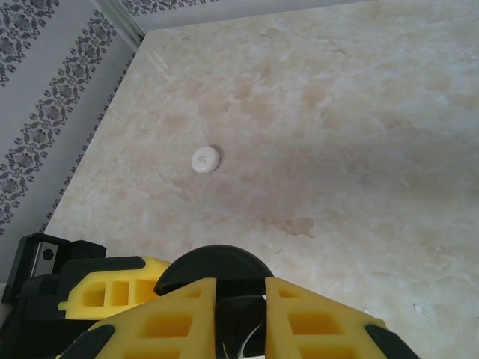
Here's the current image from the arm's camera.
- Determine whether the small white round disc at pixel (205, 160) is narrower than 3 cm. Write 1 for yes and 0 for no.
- 0
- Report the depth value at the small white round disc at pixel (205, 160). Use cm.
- Its depth is about 48.7 cm.
